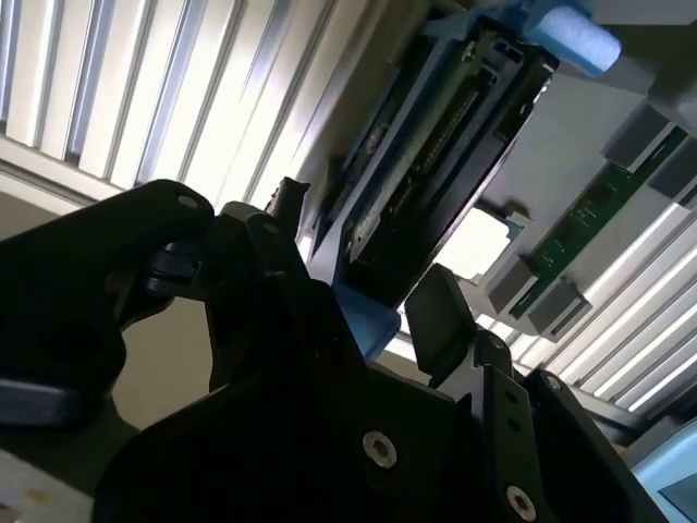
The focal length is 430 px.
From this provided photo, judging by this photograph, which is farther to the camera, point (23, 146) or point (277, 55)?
point (23, 146)

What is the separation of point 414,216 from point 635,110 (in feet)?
0.642

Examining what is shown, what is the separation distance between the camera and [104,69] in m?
0.230

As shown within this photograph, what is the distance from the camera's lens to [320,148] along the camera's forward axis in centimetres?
24.5

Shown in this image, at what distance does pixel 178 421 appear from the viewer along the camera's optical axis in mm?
65

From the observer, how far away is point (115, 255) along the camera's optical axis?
0.080 meters

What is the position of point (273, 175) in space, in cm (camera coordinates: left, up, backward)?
(4.3, 5.0, -25.9)

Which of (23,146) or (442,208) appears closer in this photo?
(442,208)

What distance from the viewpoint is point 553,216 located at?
0.260m

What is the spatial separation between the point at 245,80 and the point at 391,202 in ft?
0.537

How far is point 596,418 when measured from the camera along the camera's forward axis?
0.373 m

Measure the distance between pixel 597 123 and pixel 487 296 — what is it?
121 millimetres

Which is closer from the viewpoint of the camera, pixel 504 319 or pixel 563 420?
pixel 563 420

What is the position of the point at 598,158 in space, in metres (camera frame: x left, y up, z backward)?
(-0.142, 0.057, -0.241)

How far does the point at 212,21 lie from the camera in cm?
21.6

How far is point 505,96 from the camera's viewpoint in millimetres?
88

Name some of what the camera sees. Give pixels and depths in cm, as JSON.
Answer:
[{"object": "disk", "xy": [436, 142], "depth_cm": 9.6}]

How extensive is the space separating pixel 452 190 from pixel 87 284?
0.249 feet
